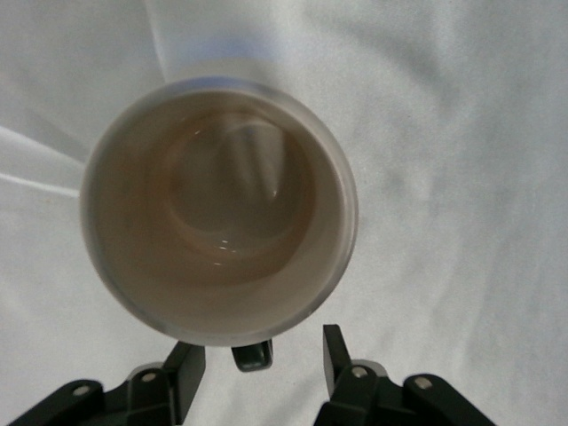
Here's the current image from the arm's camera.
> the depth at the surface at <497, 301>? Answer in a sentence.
The surface at <497, 301> appears at a camera distance of 23.6 cm.
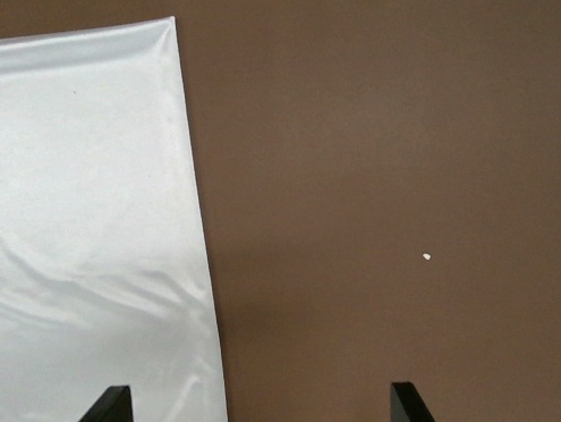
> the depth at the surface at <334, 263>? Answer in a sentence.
The surface at <334, 263> appears at a camera distance of 61.0 cm.
